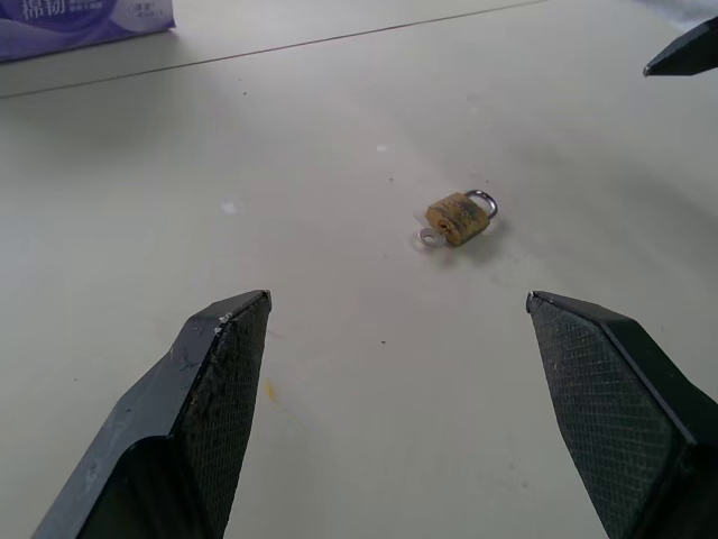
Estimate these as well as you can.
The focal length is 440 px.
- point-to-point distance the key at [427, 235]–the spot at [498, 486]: 12 cm
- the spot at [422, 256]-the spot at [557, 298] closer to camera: the spot at [557, 298]
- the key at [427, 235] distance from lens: 21 cm
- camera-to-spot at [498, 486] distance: 13 cm
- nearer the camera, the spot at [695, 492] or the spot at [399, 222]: the spot at [695, 492]
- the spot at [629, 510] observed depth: 6 cm
